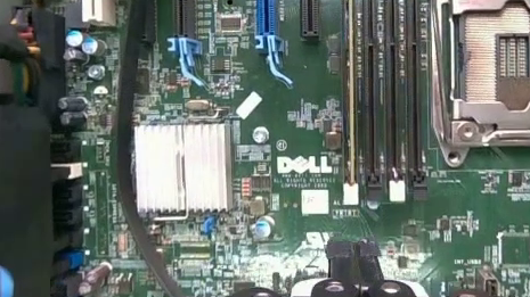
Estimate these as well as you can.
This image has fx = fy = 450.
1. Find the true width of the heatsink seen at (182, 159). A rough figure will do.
Just about 5 centimetres.
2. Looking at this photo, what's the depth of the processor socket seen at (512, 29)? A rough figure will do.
That's 21 centimetres.
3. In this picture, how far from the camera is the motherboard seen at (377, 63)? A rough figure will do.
21 centimetres from the camera.
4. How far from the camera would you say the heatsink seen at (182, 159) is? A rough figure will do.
Looks like 22 centimetres.
